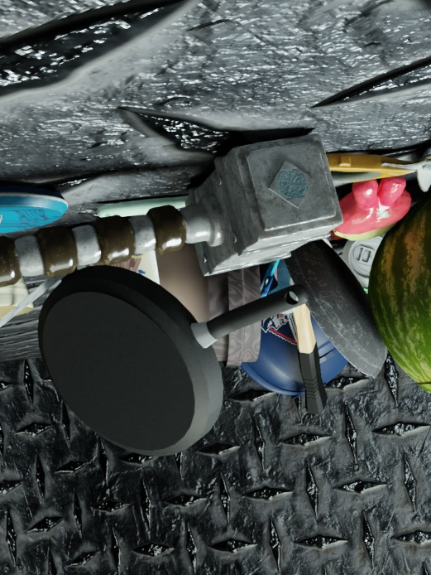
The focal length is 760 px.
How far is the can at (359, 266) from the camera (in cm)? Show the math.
Endpoints: (379, 235), (363, 289)
Actual size ≈ 8.8 cm
Size in pixels = √((379 − 363)² + (289 − 235)²) = 56 px
Distance = focal length × actual size ÷ size in pixels = 760 × 8.8 ÷ 56 = 119.4 cm
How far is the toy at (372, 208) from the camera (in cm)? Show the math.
Endpoints: (339, 204), (411, 204)
Actual size ≈ 7.8 cm
Size in pixels = 411 − 339 = 72 px
Distance = focal length × actual size ÷ size in pixels = 760 × 7.8 ÷ 72 = 82.3 cm
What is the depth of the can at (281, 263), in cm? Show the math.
Endpoints: (272, 275), (332, 246)
Actual size ≈ 10.0 cm
Size in pixels = √((332 − 272)² + (275 − 246)²) = 67 px
Distance = focal length × actual size ÷ size in pixels = 760 × 10.0 ÷ 67 = 113.4 cm
